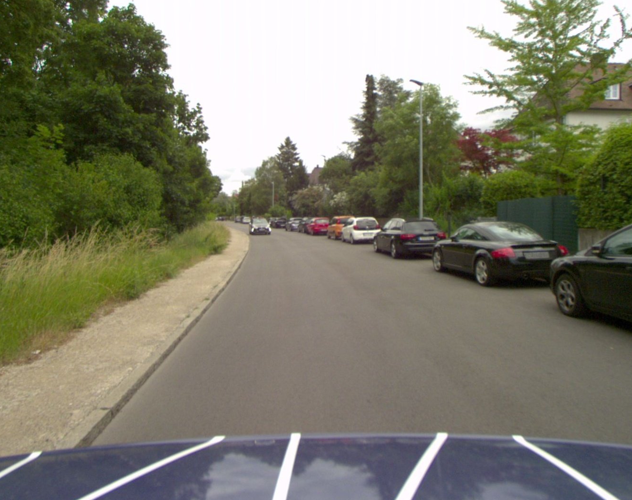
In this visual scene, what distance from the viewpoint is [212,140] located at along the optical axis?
4493 centimetres

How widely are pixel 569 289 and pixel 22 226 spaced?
8.93 metres

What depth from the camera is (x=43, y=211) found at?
8.64m

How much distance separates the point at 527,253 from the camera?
8672 mm

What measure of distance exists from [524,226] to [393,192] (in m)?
16.2

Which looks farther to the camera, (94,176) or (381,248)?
(381,248)

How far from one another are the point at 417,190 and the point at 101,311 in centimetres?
2218

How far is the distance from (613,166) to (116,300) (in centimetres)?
1096

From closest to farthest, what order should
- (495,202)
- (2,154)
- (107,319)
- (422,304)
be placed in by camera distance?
(107,319) → (422,304) → (2,154) → (495,202)

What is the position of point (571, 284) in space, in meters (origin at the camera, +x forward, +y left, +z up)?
(6.60, -3.73, -0.48)

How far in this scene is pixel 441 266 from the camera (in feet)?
37.4

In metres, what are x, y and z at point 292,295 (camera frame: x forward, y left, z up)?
(9.51, 0.53, -0.96)

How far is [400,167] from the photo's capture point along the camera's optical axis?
91.5 feet

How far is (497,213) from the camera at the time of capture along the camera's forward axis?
17.0 m

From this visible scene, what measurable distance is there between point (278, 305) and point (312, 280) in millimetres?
3018

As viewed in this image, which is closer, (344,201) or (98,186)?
(98,186)

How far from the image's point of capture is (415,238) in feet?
47.8

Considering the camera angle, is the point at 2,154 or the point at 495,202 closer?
the point at 2,154

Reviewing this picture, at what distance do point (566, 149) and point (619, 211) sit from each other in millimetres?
10965

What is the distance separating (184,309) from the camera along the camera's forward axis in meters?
7.91

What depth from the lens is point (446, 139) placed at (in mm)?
26570

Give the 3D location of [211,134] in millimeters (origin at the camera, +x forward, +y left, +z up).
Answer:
(46557, 11666, 12829)

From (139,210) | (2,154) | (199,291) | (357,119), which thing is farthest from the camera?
(357,119)
